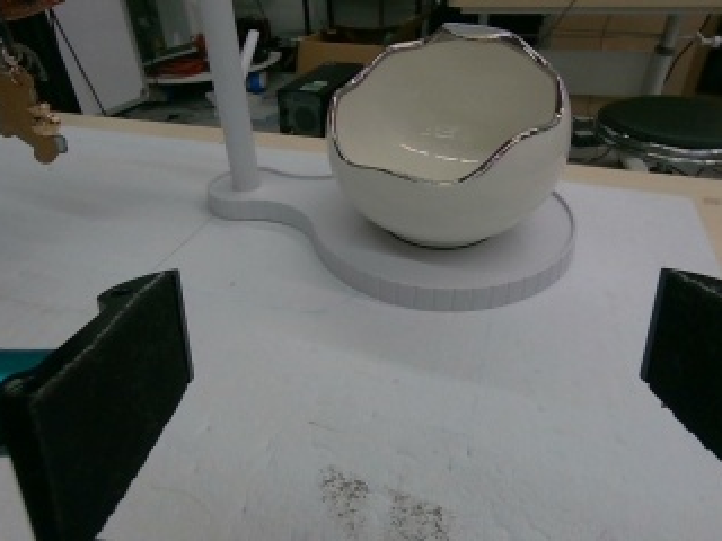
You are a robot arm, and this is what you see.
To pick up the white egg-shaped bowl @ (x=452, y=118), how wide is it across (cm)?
Roughly 12.6 centimetres.
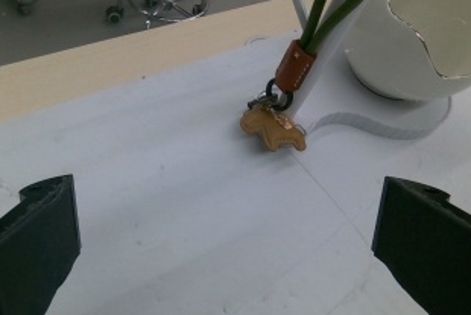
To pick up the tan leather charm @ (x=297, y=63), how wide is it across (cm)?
Roughly 2.1 centimetres.
